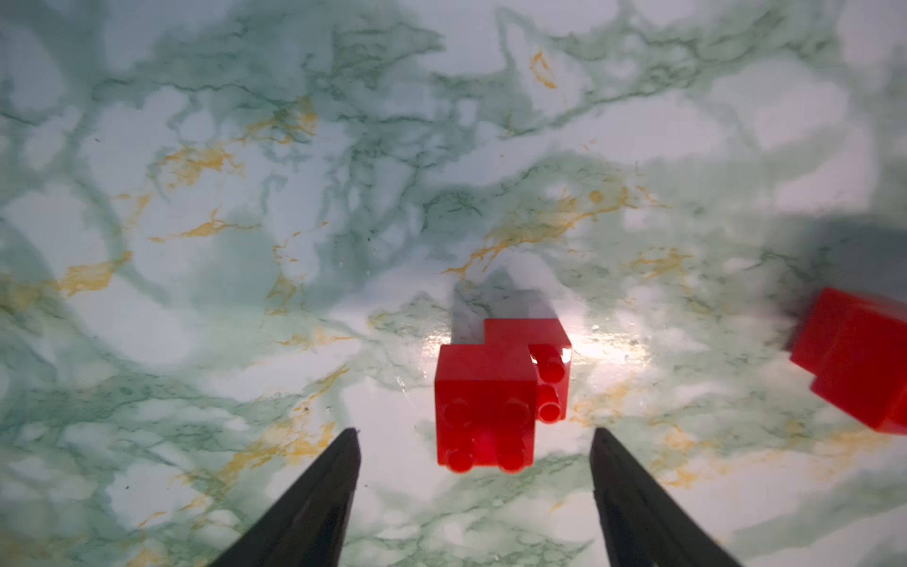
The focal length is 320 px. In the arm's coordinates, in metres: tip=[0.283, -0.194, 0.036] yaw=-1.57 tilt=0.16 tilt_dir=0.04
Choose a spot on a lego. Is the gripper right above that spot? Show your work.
Lego: at (540, 333)
Spot straight below the gripper: (468, 445)
Offset right in the picture ≈ 0.025 m
Offset up in the picture ≈ 0.023 m
Picture right, in the arm's axes = (cos(yaw), sin(yaw)) = (cos(-1.57), sin(-1.57)) = (0.001, -1.000)
Picture up, in the arm's axes = (-sin(yaw), cos(yaw)) = (1.000, 0.001)
Move = offset right × picture right + offset up × picture up = 0.025 × (0.001, -1.000) + 0.023 × (1.000, 0.001) = (0.023, -0.025) m
New position = tip + move = (0.283, -0.194) + (0.023, -0.025) = (0.306, -0.219) m
Length of the move = √(0.023² + (-0.025)²) = 0.034 m
Lined up (within 0.02 m)? 0.034 ≥ 0.02, so no
